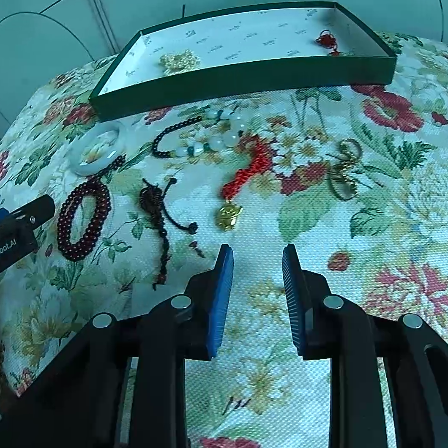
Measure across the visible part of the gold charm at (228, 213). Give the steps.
True size ≈ 1.7 cm
Opposite edges: (221, 228), (233, 203)
Size in pixels = √((233 - 221)² + (228 - 203)²) = 28 px
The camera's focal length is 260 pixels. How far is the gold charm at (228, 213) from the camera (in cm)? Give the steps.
Distance = focal length × true size / size in pixels = 260 × 1.7 / 28 = 15.8 cm
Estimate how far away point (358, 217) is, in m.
0.16
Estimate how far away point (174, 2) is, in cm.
35.3
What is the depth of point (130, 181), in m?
0.20
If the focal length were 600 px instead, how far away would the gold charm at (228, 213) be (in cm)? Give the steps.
Distance = focal length × true size / size in pixels = 600 × 1.7 / 28 = 36.4 cm
